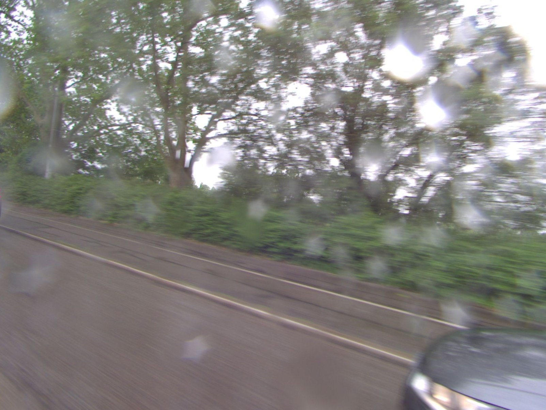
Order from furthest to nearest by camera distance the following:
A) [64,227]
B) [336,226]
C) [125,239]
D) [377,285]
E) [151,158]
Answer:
[151,158] → [64,227] → [125,239] → [336,226] → [377,285]

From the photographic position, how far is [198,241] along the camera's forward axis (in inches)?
447

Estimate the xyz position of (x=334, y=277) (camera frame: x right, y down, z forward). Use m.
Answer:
(1.52, 1.71, 8.10)

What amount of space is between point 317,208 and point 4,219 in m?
7.63

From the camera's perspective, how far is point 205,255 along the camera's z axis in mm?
9172

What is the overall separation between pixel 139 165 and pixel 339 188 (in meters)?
14.7

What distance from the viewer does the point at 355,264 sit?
8284mm

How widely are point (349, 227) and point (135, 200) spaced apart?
28.1ft

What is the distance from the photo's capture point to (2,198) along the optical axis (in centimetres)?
824

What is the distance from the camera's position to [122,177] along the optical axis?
1677 centimetres

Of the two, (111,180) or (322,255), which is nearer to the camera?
(322,255)

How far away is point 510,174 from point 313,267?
5150 mm

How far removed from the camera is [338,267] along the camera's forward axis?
8.52 meters

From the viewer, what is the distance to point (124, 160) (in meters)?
19.6

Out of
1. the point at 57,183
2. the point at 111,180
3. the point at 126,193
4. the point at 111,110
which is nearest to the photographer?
the point at 126,193

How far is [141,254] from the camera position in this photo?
825cm

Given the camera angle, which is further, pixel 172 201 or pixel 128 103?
pixel 172 201

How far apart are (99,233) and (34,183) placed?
9.95 metres

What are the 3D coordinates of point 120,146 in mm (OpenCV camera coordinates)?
(-8128, -3016, 18794)

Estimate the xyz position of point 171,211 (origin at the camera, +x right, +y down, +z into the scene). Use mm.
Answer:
(-3569, 222, 12201)

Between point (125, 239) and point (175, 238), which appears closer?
point (125, 239)

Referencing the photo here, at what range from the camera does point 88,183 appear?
646 inches

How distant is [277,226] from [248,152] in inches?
210
